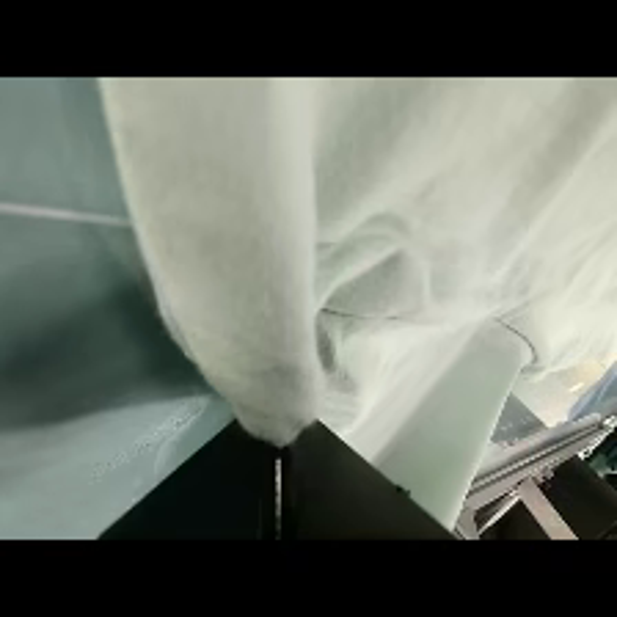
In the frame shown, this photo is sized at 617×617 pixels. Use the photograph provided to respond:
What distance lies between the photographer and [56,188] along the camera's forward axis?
0.087 metres

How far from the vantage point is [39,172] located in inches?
3.32

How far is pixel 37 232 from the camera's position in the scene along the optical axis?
90 mm
